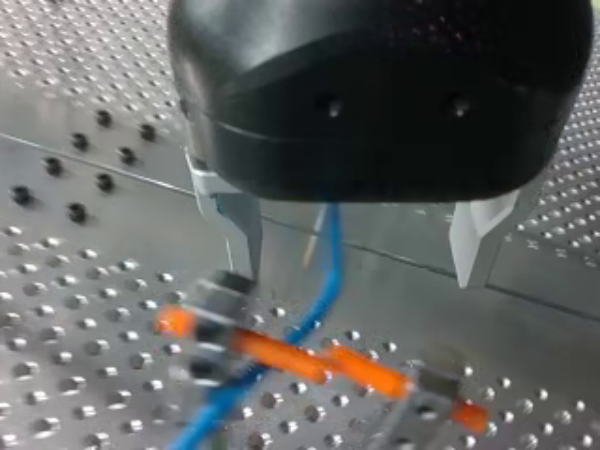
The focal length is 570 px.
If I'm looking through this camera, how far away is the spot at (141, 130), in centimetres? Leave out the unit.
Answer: 37.5
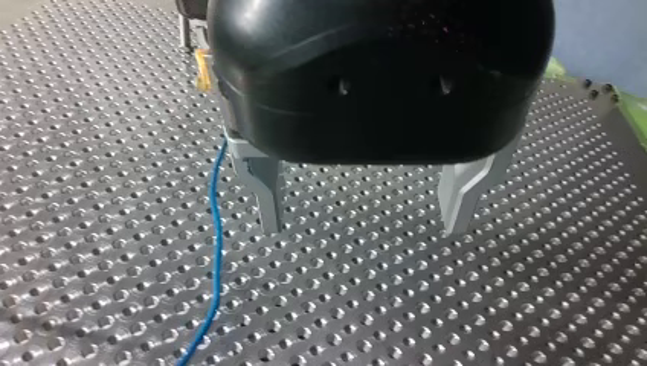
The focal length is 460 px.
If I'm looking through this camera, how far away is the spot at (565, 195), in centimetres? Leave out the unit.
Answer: 46.7
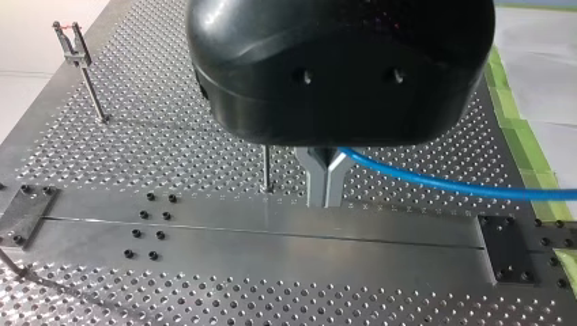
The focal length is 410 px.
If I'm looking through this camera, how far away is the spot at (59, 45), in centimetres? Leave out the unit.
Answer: 172.9
